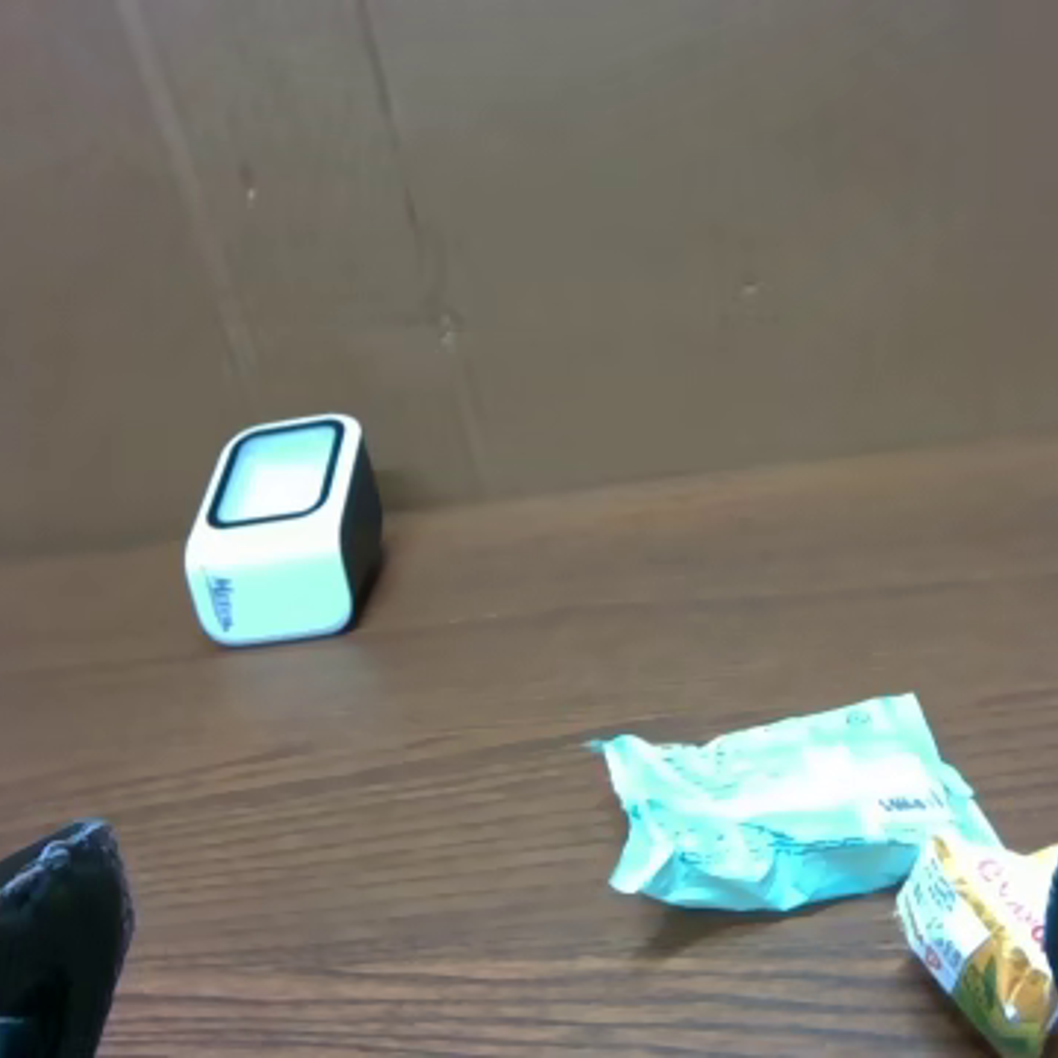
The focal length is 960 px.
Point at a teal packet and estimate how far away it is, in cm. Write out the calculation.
Pixel: (789, 812)
Endpoints: (629, 833), (966, 784)
Span in the image = sqrt((966 - 629)**2 + (833 - 784)**2) = 341 px
True span ~ 11.4 cm
Distance from the camera = focal length * true span / span in the image = 960 * 11.4 / 341 = 32.1 cm
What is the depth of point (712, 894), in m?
0.304
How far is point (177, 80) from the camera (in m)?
0.571
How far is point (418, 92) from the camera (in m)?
0.560
